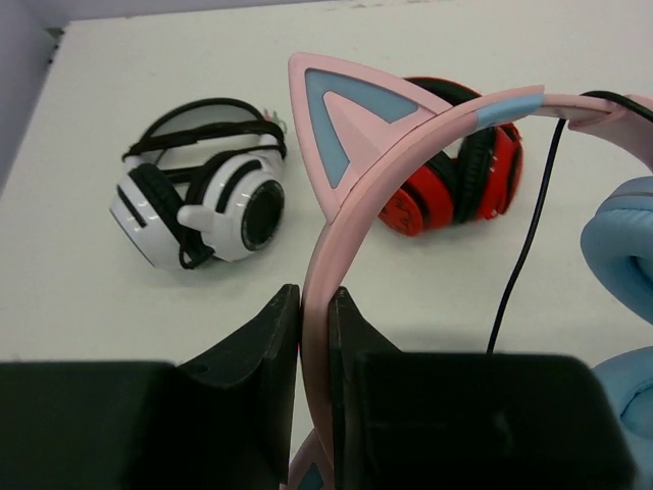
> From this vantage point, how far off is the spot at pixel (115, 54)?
0.532 m, roughly.
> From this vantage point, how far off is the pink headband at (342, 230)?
0.117 m, roughly.
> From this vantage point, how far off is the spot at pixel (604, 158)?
0.403 m, roughly.
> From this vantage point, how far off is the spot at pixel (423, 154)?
0.120 m, roughly.
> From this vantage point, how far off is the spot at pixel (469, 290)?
0.361 m, roughly.
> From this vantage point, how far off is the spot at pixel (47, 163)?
0.465 m, roughly.
